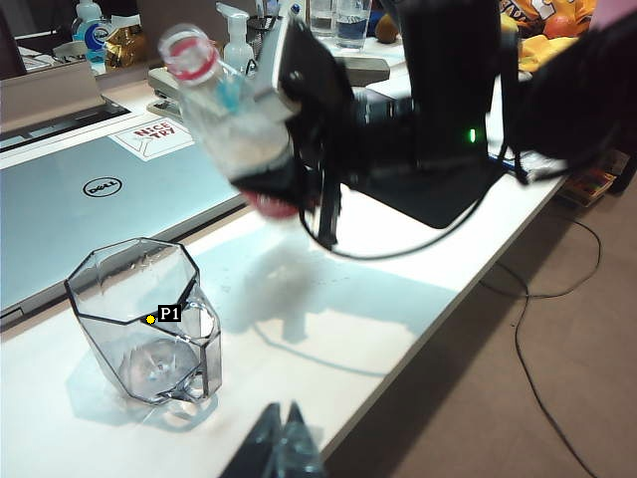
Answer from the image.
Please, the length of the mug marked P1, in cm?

Approximately 12.4 centimetres.

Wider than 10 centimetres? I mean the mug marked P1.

No.

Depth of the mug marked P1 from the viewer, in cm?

Approximately 26.8 centimetres.

